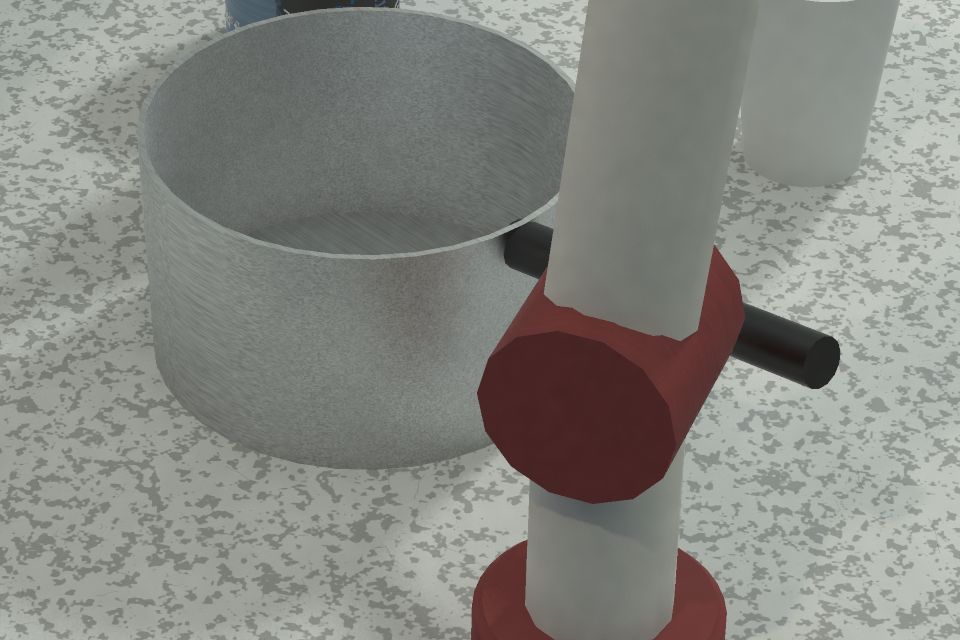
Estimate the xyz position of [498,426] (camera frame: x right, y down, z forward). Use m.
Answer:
(0.007, 0.040, 1.265)

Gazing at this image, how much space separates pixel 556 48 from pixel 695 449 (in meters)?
0.33

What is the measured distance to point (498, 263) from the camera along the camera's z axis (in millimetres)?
1427

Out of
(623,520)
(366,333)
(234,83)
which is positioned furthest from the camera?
(234,83)

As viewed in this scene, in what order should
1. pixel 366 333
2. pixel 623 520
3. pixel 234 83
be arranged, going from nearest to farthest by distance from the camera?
pixel 623 520 < pixel 366 333 < pixel 234 83

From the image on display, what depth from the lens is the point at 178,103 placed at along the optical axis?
1.53 metres

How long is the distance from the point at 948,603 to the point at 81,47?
0.58m

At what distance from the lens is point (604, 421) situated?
1244 millimetres

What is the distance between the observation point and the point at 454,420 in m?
1.47

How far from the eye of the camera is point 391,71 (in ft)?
5.18

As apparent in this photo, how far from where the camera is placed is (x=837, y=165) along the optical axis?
5.415ft

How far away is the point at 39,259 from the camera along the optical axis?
1.59m

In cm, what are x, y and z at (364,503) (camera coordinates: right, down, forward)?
(-5.0, 7.9, 145.5)

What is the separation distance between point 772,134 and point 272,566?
0.37 metres

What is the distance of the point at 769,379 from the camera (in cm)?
153.1

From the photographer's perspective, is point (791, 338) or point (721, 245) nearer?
point (791, 338)

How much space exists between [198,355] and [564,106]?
0.662 feet

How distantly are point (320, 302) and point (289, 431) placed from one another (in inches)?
2.96

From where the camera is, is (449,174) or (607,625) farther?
(449,174)

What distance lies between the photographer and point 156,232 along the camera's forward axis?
1.46m

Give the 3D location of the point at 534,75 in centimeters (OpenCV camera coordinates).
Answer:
(2.5, -11.1, 153.8)

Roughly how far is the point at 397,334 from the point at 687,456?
14.8cm
